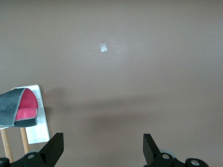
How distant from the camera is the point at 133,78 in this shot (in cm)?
54.3

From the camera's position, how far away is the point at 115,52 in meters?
0.53

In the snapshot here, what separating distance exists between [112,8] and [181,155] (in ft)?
2.20

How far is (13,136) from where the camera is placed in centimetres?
56.9

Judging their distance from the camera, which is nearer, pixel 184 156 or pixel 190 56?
pixel 190 56

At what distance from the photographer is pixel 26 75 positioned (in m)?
0.54

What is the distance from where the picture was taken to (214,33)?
1.719 ft

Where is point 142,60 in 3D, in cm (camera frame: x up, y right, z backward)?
(9.6, 12.1, -53.5)

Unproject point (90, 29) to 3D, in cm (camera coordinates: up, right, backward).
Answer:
(21.7, -8.4, -52.4)

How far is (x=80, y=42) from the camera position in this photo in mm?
529

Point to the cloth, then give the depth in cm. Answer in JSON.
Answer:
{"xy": [19, 108], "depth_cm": 44.5}

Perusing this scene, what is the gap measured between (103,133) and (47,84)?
304mm

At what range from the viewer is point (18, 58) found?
21.14 inches

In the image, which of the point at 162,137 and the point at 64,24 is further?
the point at 162,137

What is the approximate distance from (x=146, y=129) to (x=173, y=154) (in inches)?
6.25

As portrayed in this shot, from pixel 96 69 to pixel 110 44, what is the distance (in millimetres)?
113

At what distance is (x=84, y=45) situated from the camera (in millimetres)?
530
